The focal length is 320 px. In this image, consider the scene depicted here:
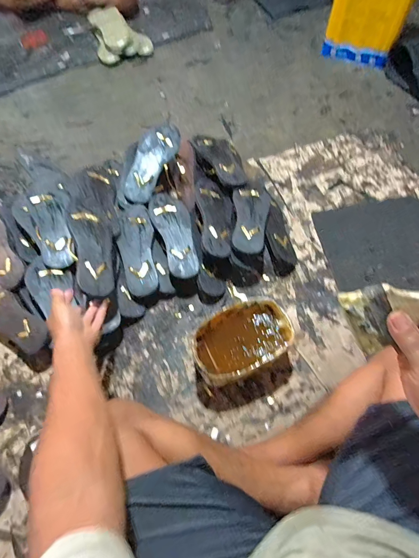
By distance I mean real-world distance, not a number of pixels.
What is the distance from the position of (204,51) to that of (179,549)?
145.5 cm

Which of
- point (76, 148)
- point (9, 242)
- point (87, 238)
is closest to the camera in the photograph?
point (87, 238)

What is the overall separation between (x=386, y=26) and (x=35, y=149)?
1.20 m

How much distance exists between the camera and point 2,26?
126.1 cm

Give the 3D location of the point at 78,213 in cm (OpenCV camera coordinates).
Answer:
(-27.0, -13.5, 66.5)

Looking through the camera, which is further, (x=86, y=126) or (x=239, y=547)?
(x=86, y=126)

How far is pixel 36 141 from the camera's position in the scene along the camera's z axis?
1025 mm

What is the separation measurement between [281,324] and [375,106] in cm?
84.0

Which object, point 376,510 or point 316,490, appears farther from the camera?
point 316,490

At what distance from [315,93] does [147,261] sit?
2.820ft

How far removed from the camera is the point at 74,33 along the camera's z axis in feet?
4.29

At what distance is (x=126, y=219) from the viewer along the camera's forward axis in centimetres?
79.0

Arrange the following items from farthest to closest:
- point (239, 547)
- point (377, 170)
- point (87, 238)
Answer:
point (377, 170) > point (87, 238) > point (239, 547)

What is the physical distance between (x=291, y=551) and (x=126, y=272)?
568mm

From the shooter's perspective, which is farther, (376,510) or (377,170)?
(377,170)

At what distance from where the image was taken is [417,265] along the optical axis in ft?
2.46

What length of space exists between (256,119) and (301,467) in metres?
0.97

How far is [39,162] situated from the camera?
984 mm

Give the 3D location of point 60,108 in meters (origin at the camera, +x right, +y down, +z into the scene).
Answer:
(-0.507, -0.581, 1.099)

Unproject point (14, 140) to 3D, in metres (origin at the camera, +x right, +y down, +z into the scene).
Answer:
(-0.623, -0.441, 1.029)

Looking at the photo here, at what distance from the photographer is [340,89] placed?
1.10 m

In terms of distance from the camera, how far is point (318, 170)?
0.92 meters

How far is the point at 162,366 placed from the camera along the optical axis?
2.272 ft
